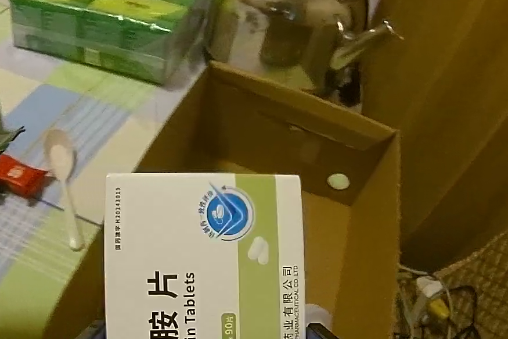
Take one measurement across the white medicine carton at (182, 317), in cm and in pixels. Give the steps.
Physical size ≈ 6.3 cm
Opposite edges: (106, 318), (303, 317)
Size in the image = √((303 - 106)² + (318 - 317)²) = 197 px
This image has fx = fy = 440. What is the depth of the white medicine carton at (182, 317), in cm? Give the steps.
Depth = focal length · physical size / size in the image = 440 · 6.3 / 197 = 14.1 cm
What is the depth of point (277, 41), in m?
0.55
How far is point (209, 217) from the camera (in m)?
0.14
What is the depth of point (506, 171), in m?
0.71
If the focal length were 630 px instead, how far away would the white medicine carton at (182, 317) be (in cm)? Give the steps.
Depth = focal length · physical size / size in the image = 630 · 6.3 / 197 = 20.1 cm
